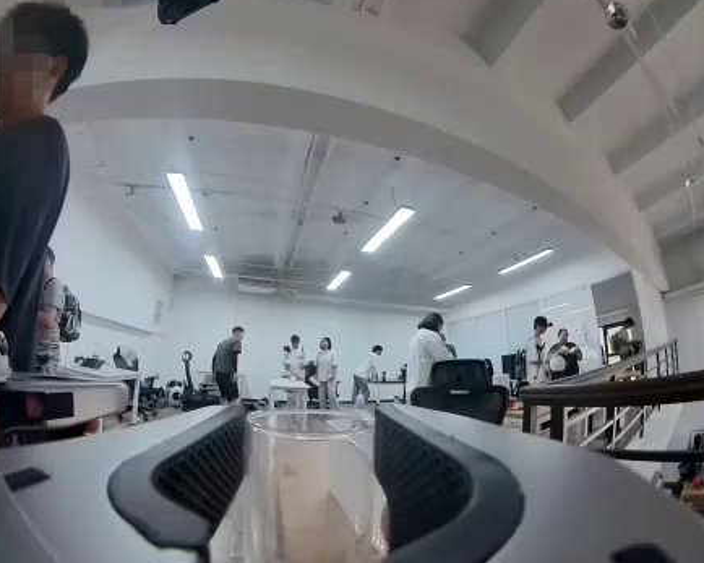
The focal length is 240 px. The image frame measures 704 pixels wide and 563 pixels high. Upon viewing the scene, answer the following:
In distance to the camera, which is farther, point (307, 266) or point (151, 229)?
point (307, 266)

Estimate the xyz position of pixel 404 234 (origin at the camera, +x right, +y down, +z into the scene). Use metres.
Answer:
(1.065, -0.939, 4.916)

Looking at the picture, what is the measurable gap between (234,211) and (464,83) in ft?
11.590

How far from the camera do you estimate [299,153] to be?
2.703 metres

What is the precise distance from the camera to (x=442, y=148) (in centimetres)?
115.6

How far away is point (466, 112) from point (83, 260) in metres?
4.699

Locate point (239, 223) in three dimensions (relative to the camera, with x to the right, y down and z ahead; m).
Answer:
(-1.958, -1.049, 3.956)

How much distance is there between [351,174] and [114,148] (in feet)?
10.500

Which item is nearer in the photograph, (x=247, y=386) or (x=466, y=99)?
(x=466, y=99)

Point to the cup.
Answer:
[305,541]

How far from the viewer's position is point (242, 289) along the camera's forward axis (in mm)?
5592

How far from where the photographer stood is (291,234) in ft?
14.518

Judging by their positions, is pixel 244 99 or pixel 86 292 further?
pixel 86 292

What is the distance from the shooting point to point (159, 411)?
10.563ft

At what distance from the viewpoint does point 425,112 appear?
3.430 feet

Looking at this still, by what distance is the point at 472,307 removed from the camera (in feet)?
20.852

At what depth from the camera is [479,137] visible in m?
1.152

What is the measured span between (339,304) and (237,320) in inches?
105.80
